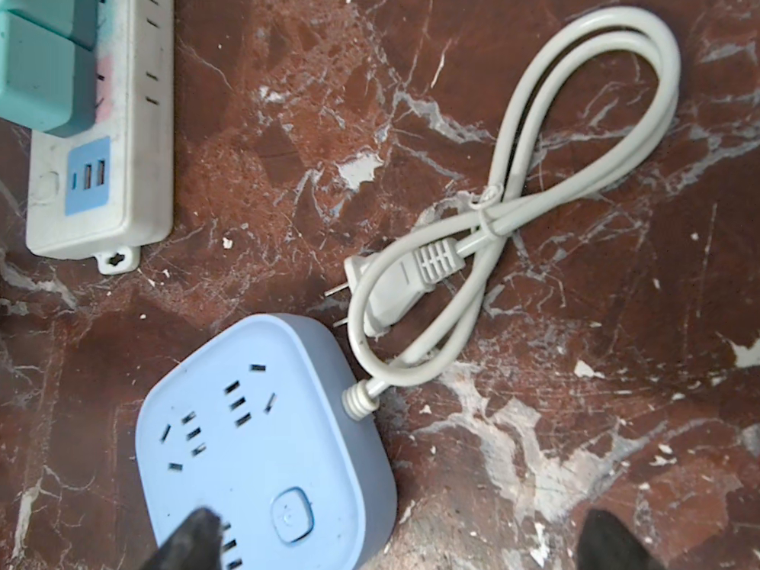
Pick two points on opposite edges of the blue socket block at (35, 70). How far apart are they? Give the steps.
Actual span ≈ 4.4 cm
Edges: (16, 122), (51, 31)
Apparent span = √((51 − 16)² + (122 − 31)²) = 97 px
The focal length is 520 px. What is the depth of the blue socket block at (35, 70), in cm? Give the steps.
Depth = focal length × actual span ÷ apparent span = 520 × 4.4 ÷ 97 = 23.6 cm
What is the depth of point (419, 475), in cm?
20.0
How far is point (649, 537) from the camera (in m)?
0.164
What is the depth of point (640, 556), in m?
0.078
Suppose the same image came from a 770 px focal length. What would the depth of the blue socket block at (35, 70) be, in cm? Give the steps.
Depth = focal length × actual span ÷ apparent span = 770 × 4.4 ÷ 97 = 34.9 cm
